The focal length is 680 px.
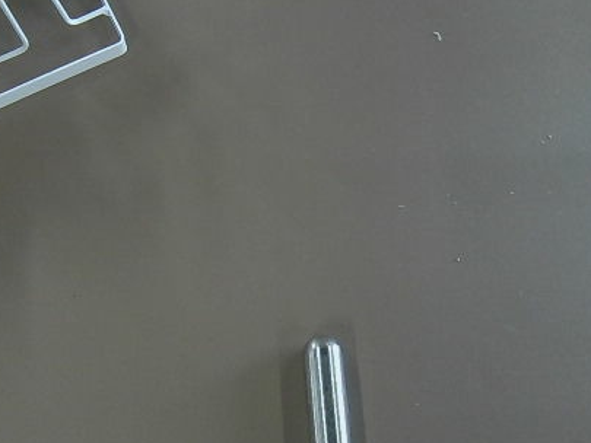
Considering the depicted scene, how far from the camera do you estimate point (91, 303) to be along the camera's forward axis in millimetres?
407

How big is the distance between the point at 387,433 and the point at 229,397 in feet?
0.322

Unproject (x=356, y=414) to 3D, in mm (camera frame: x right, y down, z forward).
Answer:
(37, 118, 411)

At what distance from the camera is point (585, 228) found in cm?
45.5

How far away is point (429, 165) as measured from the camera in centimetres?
45.3

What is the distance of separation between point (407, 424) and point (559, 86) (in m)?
0.251

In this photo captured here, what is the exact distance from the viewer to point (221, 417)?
400 mm

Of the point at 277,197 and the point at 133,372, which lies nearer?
the point at 133,372

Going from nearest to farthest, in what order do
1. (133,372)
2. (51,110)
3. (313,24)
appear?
(133,372), (51,110), (313,24)

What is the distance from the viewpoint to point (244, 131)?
44.4cm

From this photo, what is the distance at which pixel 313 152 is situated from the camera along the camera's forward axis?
0.446m

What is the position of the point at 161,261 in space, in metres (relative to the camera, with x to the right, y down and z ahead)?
(-0.084, 0.025, 0.418)

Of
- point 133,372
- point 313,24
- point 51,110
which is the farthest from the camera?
point 313,24

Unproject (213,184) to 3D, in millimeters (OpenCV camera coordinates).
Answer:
(-52, -24, 434)

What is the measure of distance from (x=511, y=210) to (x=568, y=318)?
0.077 metres

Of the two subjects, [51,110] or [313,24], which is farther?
[313,24]

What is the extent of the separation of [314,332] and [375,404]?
57mm

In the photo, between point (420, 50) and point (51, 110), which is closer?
point (51, 110)

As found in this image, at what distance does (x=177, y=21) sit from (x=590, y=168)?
292 mm

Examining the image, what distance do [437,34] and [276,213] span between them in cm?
16.9

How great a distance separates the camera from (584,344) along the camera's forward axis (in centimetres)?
43.7

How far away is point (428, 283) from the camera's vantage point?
0.435 metres

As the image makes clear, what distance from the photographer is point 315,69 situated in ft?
1.509
